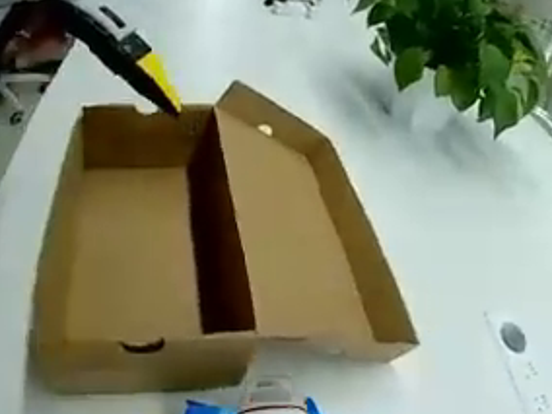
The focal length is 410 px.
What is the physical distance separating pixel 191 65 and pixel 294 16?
0.535m

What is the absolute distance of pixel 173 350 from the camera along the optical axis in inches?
9.77

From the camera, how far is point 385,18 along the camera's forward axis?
619 mm

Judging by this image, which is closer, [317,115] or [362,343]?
[362,343]

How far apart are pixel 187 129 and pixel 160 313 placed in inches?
8.70

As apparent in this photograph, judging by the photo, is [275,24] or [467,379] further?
[275,24]

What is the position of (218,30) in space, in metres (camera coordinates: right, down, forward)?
(-0.136, -0.431, 0.919)

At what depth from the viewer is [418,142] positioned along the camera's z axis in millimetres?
688

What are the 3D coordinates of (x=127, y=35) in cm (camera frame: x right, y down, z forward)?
(-10.6, -12.7, 26.6)

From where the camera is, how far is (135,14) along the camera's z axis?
94.7cm

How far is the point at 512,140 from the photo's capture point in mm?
825

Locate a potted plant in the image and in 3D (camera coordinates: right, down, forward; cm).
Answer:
(461, 39), at (28.5, -27.1, 55.8)

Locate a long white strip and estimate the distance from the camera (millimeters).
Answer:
[539,409], 340 millimeters

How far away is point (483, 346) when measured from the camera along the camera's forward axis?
0.391 m

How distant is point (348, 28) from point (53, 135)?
93.5cm

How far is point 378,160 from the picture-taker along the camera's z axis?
2.006 ft

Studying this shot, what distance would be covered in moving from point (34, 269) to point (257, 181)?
0.798 feet

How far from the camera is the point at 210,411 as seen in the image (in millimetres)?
252

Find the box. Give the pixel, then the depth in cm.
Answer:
(121,253), 38.8 cm

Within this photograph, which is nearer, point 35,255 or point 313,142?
point 35,255
